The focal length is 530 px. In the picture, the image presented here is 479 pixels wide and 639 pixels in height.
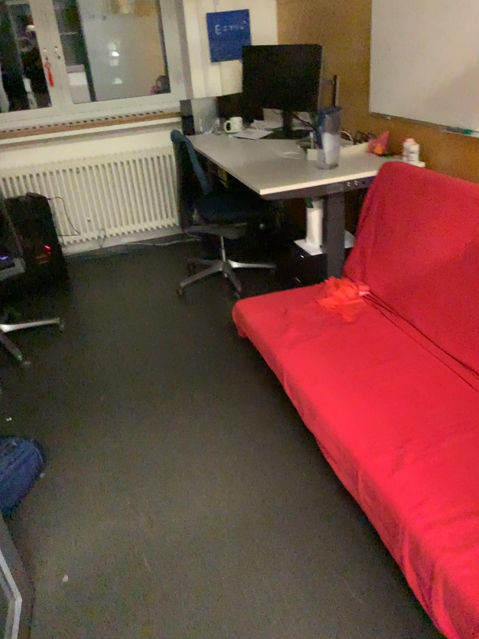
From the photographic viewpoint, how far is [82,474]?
2023 millimetres

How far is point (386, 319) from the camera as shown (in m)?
2.14

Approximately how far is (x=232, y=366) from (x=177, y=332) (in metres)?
0.49

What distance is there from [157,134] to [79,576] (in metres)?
3.26

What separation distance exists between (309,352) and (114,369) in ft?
3.79

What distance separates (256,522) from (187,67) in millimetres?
3298

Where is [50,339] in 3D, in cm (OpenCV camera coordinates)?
(-107, 15, 301)

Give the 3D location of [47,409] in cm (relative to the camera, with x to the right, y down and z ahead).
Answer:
(-87, 44, 242)

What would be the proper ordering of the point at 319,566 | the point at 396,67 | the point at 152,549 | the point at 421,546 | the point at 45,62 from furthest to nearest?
the point at 45,62 → the point at 396,67 → the point at 152,549 → the point at 319,566 → the point at 421,546

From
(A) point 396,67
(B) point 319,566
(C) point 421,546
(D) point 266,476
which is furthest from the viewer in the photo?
(A) point 396,67

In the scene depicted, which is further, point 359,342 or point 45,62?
point 45,62

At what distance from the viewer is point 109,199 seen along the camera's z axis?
4.02 m

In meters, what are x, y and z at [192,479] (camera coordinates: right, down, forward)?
(-0.17, 0.61, 1.96)

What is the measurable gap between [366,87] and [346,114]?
0.23m

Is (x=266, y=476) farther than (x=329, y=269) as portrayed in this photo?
No

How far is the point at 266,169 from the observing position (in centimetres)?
257

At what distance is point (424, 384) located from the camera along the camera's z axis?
175cm

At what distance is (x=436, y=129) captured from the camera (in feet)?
7.69

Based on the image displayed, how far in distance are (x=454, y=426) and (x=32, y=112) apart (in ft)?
11.4

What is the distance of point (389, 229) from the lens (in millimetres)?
2277

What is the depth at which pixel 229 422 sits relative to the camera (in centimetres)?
225

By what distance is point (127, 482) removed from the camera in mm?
1971
